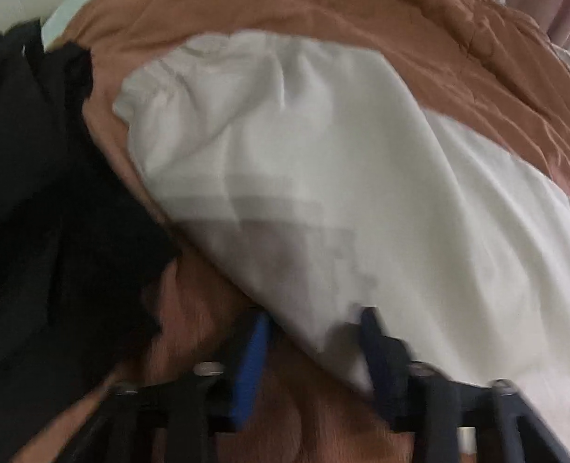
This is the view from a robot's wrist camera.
(1) I'd like the distance from the camera to pixel (140, 136). [cm] A rough figure will do.
Solution: approx. 15 centimeters
(2) I'd like the distance from the camera to pixel (275, 219). [cm] A rough figure will do.
Solution: approx. 13 centimeters
(3) I'd like the distance from the camera to pixel (542, 204). [cm] A rough figure will do.
Solution: approx. 19 centimeters
(4) I'd like the distance from the camera to pixel (377, 155). [cm] A rough figure will do.
Solution: approx. 16 centimeters
(5) I'd like the distance from the camera to pixel (291, 442). [cm] A rough figure will do.
Solution: approx. 9 centimeters
(6) I'd like the distance from the camera to pixel (295, 461). [cm] A rough figure will do.
Solution: approx. 9 centimeters
